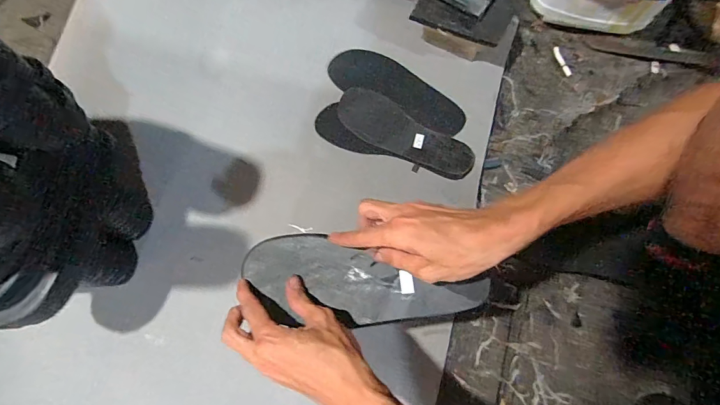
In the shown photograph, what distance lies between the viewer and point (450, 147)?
608 millimetres

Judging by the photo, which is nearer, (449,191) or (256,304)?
(256,304)

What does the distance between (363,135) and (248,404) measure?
412mm

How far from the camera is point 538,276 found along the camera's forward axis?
54.2 cm

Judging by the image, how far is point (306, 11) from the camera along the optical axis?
25.74 inches

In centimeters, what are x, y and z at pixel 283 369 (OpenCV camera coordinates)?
(-6.8, 14.8, 34.9)

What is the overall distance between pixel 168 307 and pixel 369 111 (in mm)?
419

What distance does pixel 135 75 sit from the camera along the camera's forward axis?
0.67 m

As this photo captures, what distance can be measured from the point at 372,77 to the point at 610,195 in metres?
0.41

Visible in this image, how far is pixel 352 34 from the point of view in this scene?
2.161 feet

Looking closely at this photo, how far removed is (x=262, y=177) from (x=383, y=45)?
0.30 m

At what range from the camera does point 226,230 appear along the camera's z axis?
1.908 feet

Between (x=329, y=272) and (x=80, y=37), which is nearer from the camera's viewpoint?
(x=329, y=272)

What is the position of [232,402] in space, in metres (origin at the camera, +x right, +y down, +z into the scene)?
(-0.171, 0.267, 0.523)

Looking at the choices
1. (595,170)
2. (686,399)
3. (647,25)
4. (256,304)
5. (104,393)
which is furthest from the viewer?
(647,25)

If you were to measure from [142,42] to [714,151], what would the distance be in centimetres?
75.4

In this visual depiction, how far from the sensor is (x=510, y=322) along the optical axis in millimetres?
525

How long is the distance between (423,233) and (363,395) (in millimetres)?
147

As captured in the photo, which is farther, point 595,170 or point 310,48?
point 310,48

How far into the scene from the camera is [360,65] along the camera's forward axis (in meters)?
0.65

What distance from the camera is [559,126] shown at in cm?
61.4

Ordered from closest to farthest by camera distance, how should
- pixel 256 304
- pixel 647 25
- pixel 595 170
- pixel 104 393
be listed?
1. pixel 595 170
2. pixel 256 304
3. pixel 104 393
4. pixel 647 25

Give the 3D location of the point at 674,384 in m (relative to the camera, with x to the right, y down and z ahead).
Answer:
(0.400, 0.232, 0.500)
